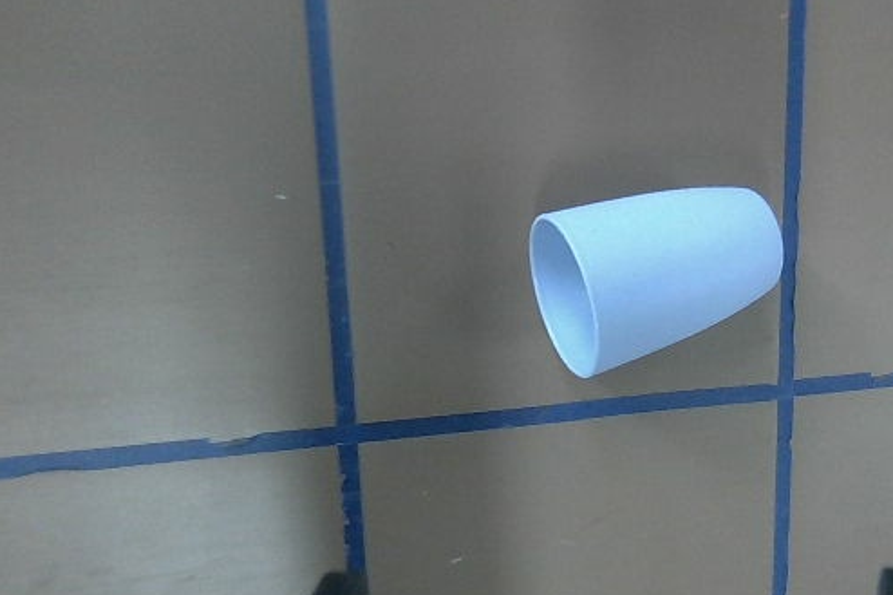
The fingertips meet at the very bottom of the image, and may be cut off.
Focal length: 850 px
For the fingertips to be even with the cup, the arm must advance 22.1cm.
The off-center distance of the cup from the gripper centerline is 1.8cm right.
